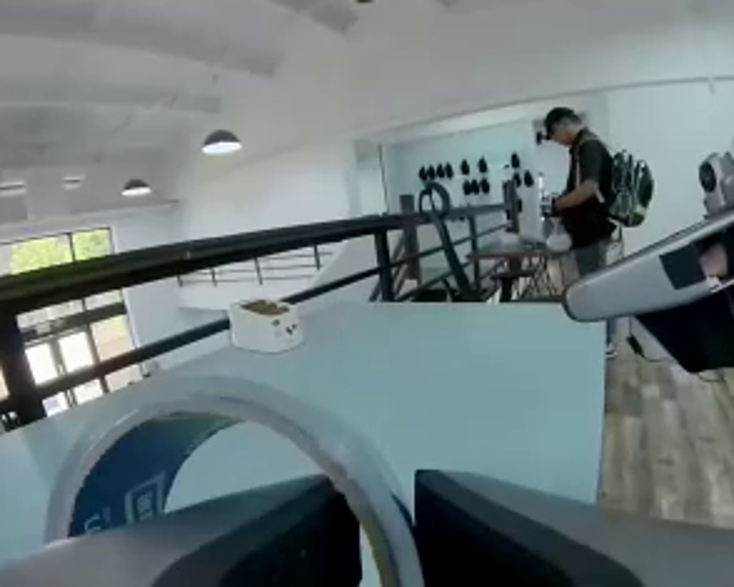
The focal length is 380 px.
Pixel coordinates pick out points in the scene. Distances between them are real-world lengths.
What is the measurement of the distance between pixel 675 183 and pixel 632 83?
1194mm

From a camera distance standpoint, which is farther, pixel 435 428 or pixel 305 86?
pixel 305 86

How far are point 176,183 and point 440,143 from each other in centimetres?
510.3

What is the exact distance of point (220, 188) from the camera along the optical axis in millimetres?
6511

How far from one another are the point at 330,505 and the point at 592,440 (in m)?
0.374

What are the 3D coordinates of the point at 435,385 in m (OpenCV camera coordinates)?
(0.102, 0.139, 0.548)

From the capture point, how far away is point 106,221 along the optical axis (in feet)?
19.874

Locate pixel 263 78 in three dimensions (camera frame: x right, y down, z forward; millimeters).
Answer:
(-1654, -3366, 5384)

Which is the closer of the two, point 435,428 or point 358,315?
point 435,428

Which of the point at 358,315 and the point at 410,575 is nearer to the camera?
the point at 410,575

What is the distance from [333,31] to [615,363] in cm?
509.6

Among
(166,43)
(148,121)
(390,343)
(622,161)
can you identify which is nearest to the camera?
(390,343)

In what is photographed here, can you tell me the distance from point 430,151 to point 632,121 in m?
2.930

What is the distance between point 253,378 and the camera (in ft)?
2.247

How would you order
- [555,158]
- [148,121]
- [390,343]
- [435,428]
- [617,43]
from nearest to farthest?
[435,428] → [390,343] → [617,43] → [555,158] → [148,121]

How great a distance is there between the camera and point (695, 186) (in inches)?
125.25

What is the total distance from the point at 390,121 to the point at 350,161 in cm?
82.5

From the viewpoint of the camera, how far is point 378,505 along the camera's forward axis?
0.265 ft

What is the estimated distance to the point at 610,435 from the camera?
147.3cm

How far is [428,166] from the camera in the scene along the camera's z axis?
5666mm

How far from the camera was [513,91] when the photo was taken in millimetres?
3957

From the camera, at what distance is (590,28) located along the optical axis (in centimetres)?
330.9

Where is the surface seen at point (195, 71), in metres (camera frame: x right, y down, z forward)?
(-2.456, -3.141, 4.688)
